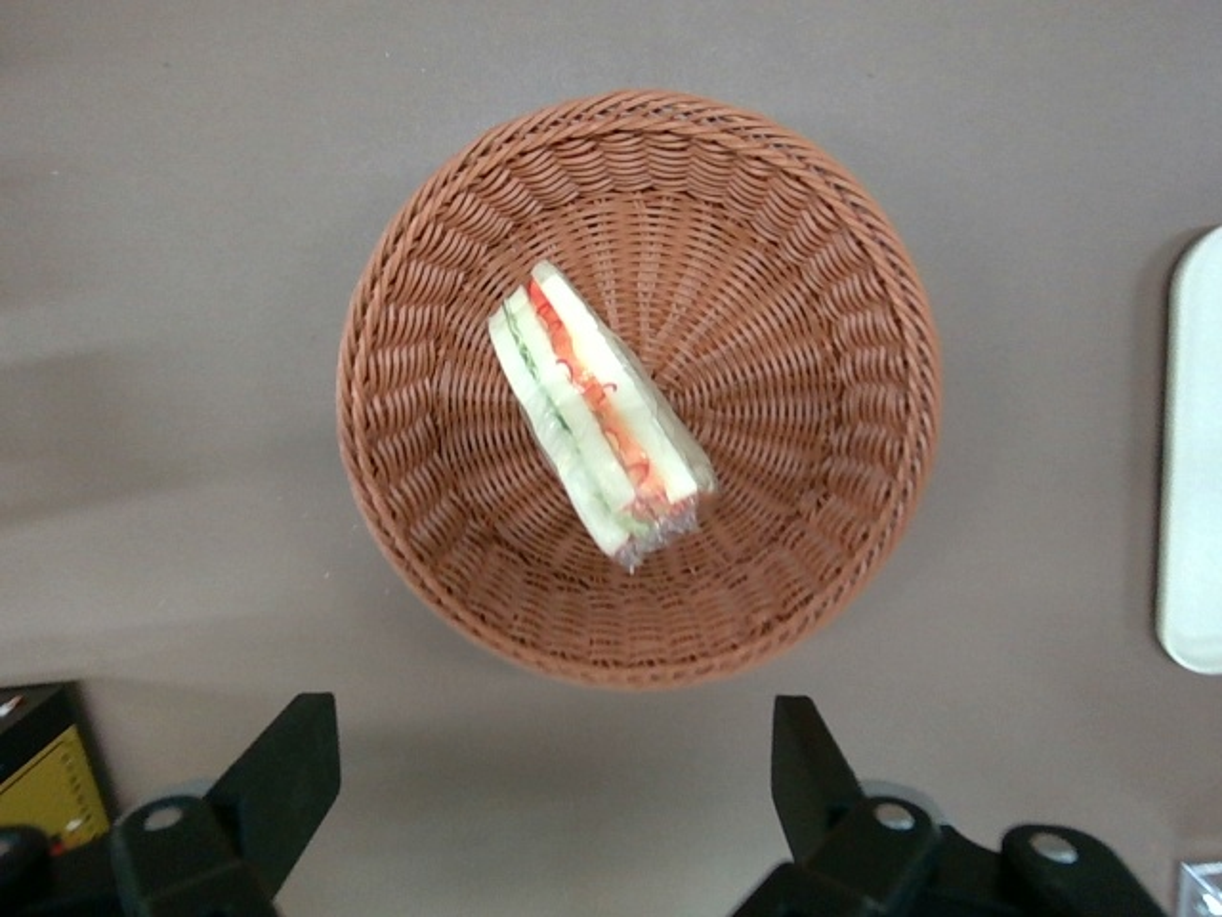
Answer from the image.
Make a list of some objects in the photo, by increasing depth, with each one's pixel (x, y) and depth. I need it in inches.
wrapped sandwich: [634, 476], 11.8 in
brown wicker basket: [764, 291], 15.1 in
black and yellow box: [54, 780], 16.9 in

